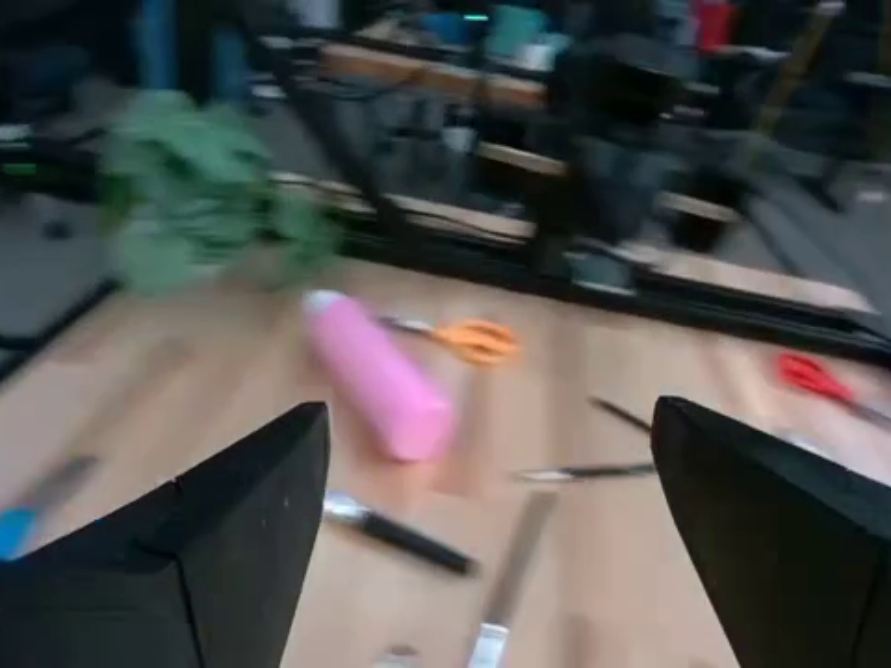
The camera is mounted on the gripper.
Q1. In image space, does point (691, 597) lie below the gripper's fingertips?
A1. Yes

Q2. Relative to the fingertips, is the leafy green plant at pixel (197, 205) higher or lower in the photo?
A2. Higher

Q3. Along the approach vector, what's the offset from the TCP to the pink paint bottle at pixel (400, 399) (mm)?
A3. Approx. 250 millimeters

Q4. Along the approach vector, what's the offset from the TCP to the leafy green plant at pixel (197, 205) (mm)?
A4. Approx. 380 millimeters

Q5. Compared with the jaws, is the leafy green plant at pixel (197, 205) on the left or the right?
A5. Left

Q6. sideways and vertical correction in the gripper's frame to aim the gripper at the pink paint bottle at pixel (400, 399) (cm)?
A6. 4.3 centimeters to the left, 11.9 centimeters down

